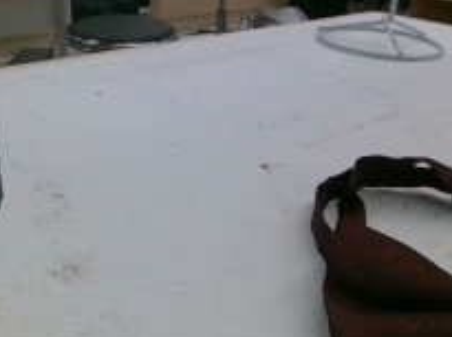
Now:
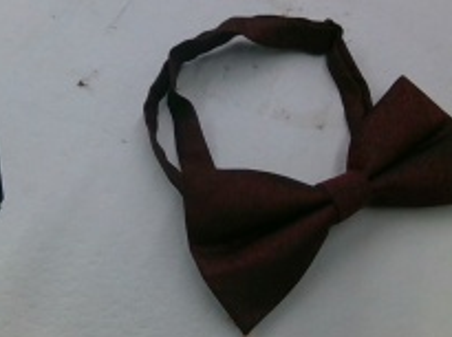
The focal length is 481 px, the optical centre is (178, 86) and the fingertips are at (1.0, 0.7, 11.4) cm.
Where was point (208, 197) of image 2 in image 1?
[358, 246]
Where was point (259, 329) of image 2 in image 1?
out of view
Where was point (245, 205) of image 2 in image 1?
[398, 270]
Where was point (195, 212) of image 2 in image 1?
[340, 259]
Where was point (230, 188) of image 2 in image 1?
[383, 248]
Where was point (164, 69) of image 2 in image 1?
[347, 172]
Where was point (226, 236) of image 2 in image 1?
[369, 294]
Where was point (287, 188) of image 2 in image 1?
[450, 276]
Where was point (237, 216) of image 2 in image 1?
[385, 276]
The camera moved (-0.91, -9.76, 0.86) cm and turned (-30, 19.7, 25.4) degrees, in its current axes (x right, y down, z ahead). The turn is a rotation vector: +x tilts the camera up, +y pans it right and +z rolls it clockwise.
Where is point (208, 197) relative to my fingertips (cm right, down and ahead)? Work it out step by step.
Match in image 1: (358, 246)
Lens distortion: small
With the camera's turn undone = (358, 246) rotated by (30, -19.7, -25.4) degrees = (179, -60)
Shift in y = -60 - 197 = -257 px
Pixels from centre = -60 - 86 = -146 px
Depth = (focal length × move down - pixels from centre × move ahead) / shift = (481 × (-9.76) - (-146) × 0.86) / (-257) = (-4694.56 - (-125.56)) / (-257) = -4569 / (-257) = 17.8 cm
Right of the camera = (x - centre x) × depth / focal length = (208 - 178) × 17.8 / 481 = 1.1 cm
Down from the camera = (y - centre y) × depth / focal length = (197 - 86) × 17.8 / 481 = 4.1 cm
From the fingertips = (right, down, depth) - fingertips = (1.1, 4.1, 17.8) - (1.0, 0.7, 11.4) = (0.1, 3.4, 6.4) cm
Between the fingers? no
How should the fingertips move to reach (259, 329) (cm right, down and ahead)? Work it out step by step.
Match in image 1: out of view, so can't triangulate
Estimated depth ≈ 17.0 cm
Right of the camera = (x - centre x) × depth / focal length = (259 - 178) × 17.0 / 481 = 2.9 cm
Down from the camera = (y - centre y) × depth / focal length = (329 - 86) × 17.0 / 481 = 8.6 cm
From the fingertips = (right, down, depth) - fingertips = (2.9, 8.6, 17.0) - (1.0, 0.7, 11.4) = (1.9, 7.9, 5.6) cm
Between the fingers? no
